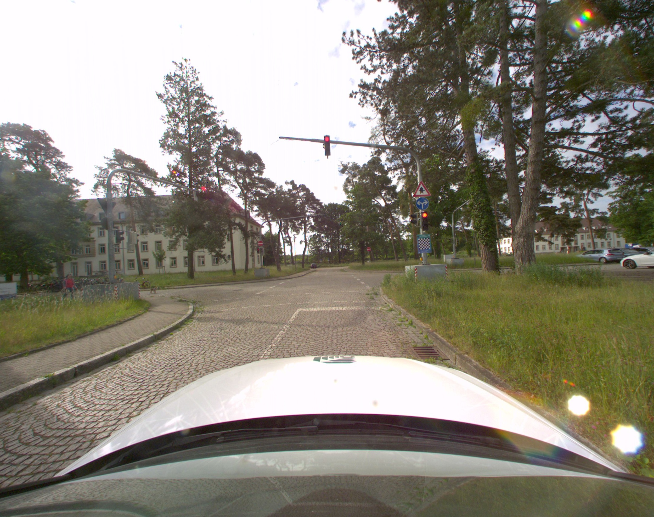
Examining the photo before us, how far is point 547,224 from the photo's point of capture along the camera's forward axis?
3058 cm

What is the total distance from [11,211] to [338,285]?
2769cm

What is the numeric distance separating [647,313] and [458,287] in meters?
4.84

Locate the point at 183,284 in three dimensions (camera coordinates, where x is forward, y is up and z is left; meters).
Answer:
(23.94, -2.36, 13.42)

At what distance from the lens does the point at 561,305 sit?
5015 millimetres

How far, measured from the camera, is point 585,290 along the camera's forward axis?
648 centimetres

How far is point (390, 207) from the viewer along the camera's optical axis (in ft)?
133

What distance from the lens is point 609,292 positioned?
586cm

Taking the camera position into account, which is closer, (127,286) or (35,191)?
(127,286)

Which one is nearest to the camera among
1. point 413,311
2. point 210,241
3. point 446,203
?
point 413,311

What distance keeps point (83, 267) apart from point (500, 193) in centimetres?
7232

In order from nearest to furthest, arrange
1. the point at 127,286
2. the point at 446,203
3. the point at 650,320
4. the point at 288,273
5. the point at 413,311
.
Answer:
the point at 650,320 < the point at 413,311 < the point at 127,286 < the point at 288,273 < the point at 446,203

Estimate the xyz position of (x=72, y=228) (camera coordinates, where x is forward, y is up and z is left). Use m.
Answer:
(24.77, 2.85, 24.44)

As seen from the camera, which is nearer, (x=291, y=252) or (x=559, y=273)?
(x=559, y=273)

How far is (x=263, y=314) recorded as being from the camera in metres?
7.77

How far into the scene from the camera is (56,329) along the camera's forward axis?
6.16m

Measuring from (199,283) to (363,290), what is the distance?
59.1 feet

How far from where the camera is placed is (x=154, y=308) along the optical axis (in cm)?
1059

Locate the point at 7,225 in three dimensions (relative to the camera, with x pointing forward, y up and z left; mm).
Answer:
(22002, 2793, 27142)

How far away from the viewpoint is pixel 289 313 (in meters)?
7.66

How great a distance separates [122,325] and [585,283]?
13512 mm

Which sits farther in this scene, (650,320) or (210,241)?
(210,241)

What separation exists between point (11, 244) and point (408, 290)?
32239mm
